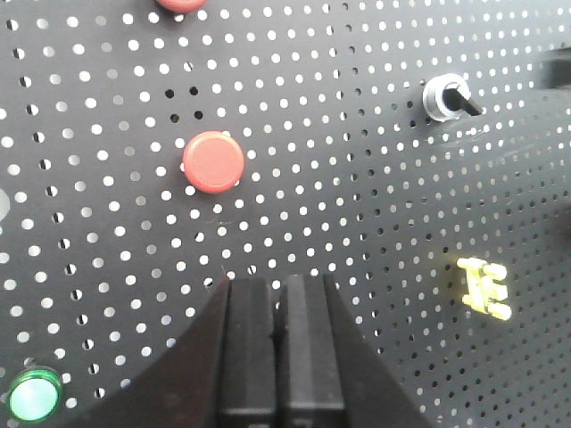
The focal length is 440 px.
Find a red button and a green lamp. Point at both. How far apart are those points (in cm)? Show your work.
Red button: at (212, 160), depth: about 27.9 cm
Green lamp: at (35, 394), depth: about 24.8 cm
Gap across the image: about 16.3 cm
Depth gap = 27.9 - 24.8 = 3.1 cm
Straight-line distance = sqrt(gap across the image^2 + depth gap^2) = sqrt(16.3^2 + 3.1^2) = 16.6 cm
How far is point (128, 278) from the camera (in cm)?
28.0
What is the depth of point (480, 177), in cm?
39.9
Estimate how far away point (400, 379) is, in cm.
37.1
